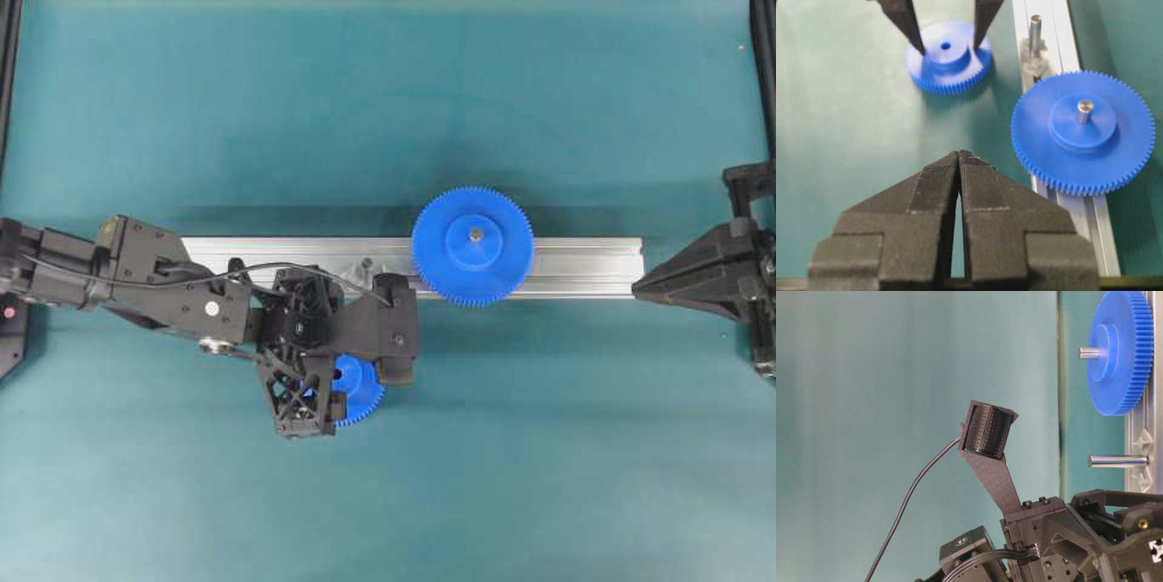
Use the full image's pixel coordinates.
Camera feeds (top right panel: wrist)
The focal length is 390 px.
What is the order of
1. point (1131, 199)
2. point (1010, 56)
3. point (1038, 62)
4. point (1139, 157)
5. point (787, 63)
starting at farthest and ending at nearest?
point (787, 63), point (1010, 56), point (1038, 62), point (1131, 199), point (1139, 157)

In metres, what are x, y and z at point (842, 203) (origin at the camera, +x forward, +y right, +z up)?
(0.382, -0.121, -0.051)

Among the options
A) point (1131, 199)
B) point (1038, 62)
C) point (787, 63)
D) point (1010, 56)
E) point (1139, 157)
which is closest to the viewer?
point (1139, 157)

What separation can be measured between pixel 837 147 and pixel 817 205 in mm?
64

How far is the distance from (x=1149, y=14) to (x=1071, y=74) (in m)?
0.164

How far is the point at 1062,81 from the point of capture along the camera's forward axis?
13.96 inches

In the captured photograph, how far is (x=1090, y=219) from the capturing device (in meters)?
0.326

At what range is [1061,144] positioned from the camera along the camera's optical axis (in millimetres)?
323

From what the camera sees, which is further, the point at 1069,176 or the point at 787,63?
the point at 787,63

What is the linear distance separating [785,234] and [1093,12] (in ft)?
1.337

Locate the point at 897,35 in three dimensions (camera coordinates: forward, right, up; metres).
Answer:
(0.479, -0.085, 0.141)

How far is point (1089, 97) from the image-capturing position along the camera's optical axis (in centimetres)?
33.2

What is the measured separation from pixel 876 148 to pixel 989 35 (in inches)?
7.36

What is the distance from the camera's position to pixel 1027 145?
33.0 cm

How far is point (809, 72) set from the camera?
46.8 cm

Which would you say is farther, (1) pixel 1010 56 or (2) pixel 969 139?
(1) pixel 1010 56

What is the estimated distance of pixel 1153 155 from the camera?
36.6 cm

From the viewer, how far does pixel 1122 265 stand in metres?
0.324

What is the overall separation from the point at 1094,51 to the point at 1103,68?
2.5 centimetres

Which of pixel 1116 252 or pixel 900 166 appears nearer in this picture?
pixel 1116 252

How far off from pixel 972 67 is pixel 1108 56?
147 mm

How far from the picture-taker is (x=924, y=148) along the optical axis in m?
0.400

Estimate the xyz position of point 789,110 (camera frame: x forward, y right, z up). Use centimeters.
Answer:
(44.6, -20.2, 4.6)
